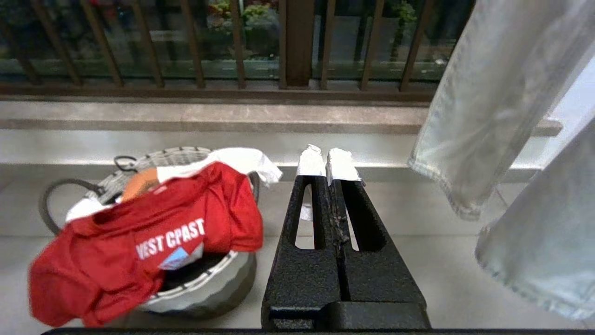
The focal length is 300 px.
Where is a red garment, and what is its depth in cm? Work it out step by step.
Pixel: (95, 273)
Edges: (30, 300), (251, 193)
Size in pixels = sqrt((251 - 30)**2 + (300 - 193)**2) = 246 px
Real size ~ 40.2 cm
Distance from the camera = focal length * real size / size in pixels = 300 * 40.2 / 246 = 49.0 cm
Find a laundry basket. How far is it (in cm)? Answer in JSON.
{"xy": [205, 287], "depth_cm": 53.1}
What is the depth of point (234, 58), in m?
0.929
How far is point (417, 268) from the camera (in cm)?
86.0
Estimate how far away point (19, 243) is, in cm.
89.4
